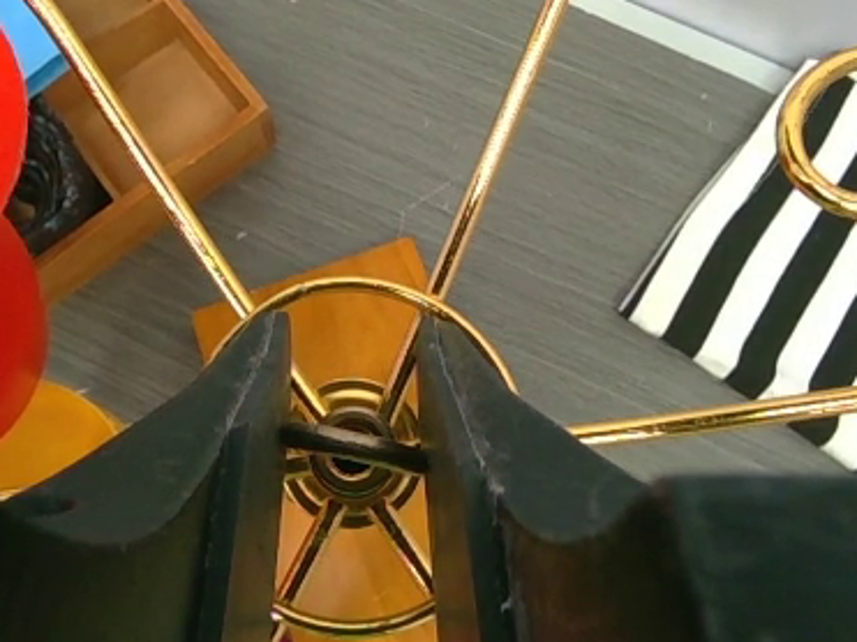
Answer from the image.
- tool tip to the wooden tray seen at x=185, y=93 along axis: 30.1 cm
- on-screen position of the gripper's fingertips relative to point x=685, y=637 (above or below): above
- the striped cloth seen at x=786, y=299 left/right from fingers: right: 22.2 cm
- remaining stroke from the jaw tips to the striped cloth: 19.4 cm
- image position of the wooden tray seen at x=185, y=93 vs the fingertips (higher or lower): higher
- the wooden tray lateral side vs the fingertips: left
